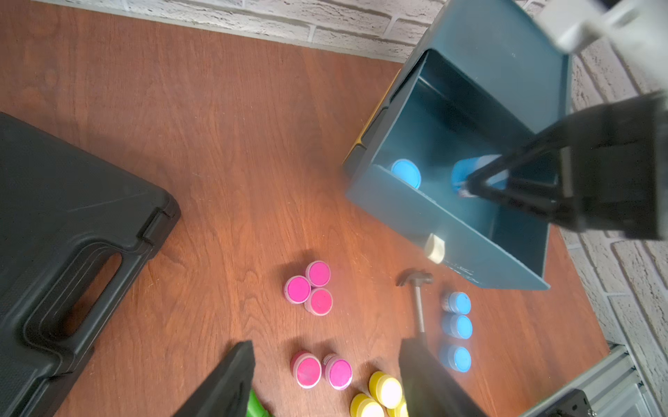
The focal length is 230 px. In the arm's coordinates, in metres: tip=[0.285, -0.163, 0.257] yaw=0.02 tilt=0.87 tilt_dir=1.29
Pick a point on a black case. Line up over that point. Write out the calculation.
Black case: at (53, 234)
Where the gripper would land: (268, 318)
Gap right in the image ≈ -0.209 m
Gap up in the image ≈ 0.074 m
Image right, in the arm's axes = (cos(yaw), sin(yaw)) = (cos(0.02), sin(0.02)) = (1.000, 0.020)
Image up, in the arm's axes = (-sin(yaw), cos(yaw)) = (-0.020, 1.000)
Move = gap right · image right + gap up · image up = -0.209 · (1.000, 0.020) + 0.074 · (-0.020, 1.000) = (-0.210, 0.070) m
Target = tip + move = (0.285, -0.163) + (-0.210, 0.070) = (0.075, -0.093) m
Distance to move = √((-0.210)² + 0.070²) = 0.221 m
Already lined up (within 0.02 m)? 0.221 ≥ 0.02, so no
